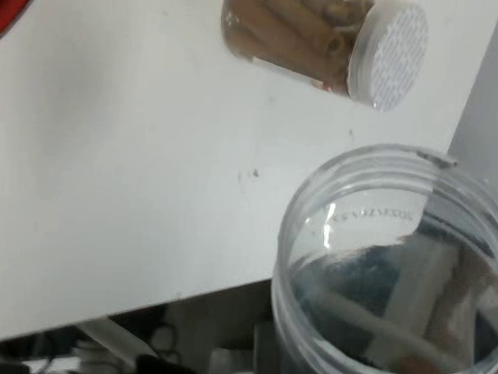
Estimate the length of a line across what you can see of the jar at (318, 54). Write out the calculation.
Real span ≈ 12.5 cm
Edges: (237, 54), (424, 54)
Span in pixels = 424 − 237 = 187 px
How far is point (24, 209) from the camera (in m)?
0.392
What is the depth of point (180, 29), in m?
0.428
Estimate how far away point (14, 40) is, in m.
0.344
